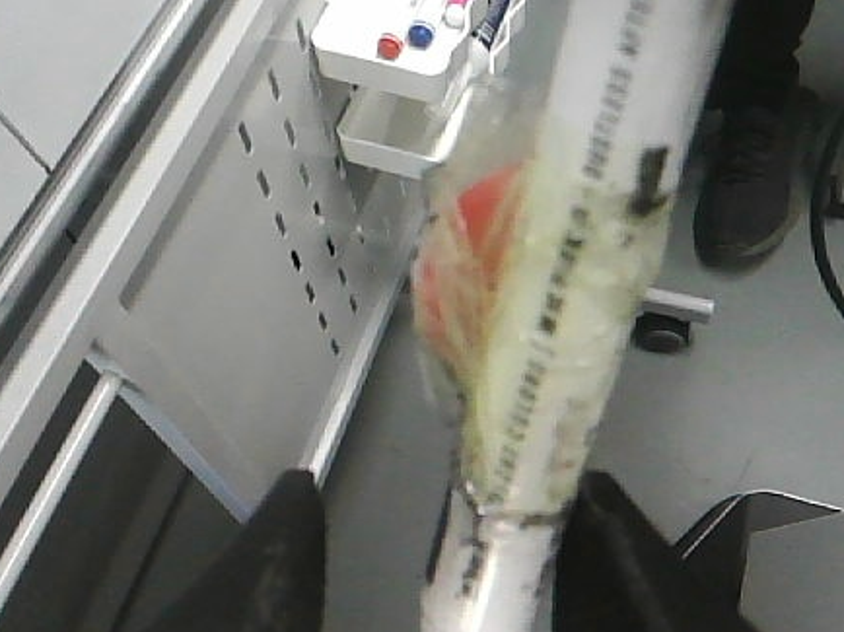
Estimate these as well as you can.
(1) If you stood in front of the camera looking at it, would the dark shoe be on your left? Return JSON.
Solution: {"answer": "yes"}
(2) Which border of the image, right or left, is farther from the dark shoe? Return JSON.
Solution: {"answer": "left"}
